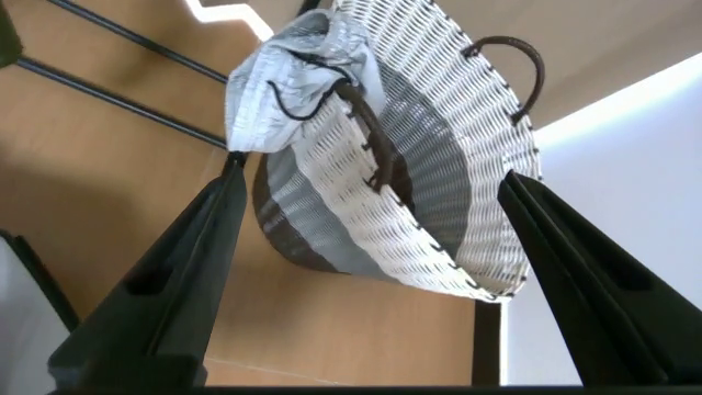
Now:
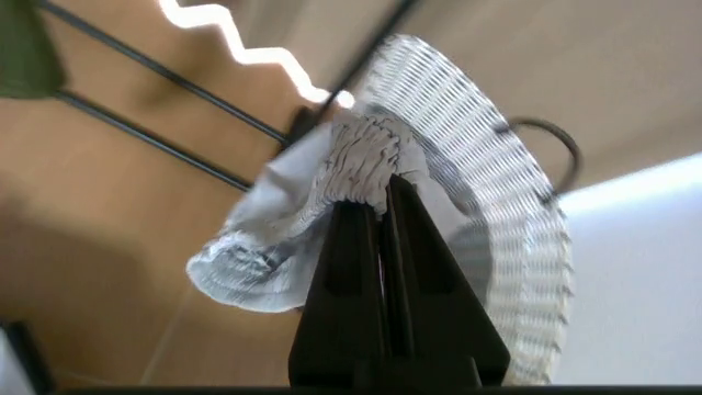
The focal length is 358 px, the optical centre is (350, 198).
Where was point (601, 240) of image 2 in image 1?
[574, 166]
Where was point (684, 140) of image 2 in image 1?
[643, 57]
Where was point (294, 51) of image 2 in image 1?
[255, 6]
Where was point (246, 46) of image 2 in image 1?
[204, 4]
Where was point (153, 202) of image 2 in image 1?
[130, 164]
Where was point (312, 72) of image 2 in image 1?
[276, 26]
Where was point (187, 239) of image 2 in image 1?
[169, 199]
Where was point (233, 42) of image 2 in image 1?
[192, 3]
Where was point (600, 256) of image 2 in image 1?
[574, 181]
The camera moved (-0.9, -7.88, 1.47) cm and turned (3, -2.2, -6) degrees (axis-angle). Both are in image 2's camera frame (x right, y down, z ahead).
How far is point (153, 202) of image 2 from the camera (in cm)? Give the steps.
Match in image 1: (130, 164)
Lens distortion: small
Corrected for the turn = (130, 164) rotated by (-3, 2.2, 6) degrees = (153, 162)
Disparity in y = 162 - 202 = -40 px
Pixels from centre = 162 - 198 = -36 px
Depth = (focal length · move down - pixels from centre · move ahead) / disparity = (358 · (-7.88) - (-36) · 1.47) / (-40) = (-2821.04 - (-52.92)) / (-40) = -2768.12 / (-40) = 69.2 cm
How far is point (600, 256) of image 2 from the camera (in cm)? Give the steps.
Match in image 1: (574, 181)
Lens distortion: small
Corrected for the turn = (574, 181) rotated by (-3, 2.2, 6) degrees = (593, 224)
Disparity in y = 224 - 256 = -32 px
Pixels from centre = 224 - 198 = 26 px
Depth = (focal length · move down - pixels from centre · move ahead) / disparity = (358 · (-7.88) - 26 · 1.47) / (-32) = (-2821.04 - 38.22) / (-32) = -2859.26 / (-32) = 89.4 cm
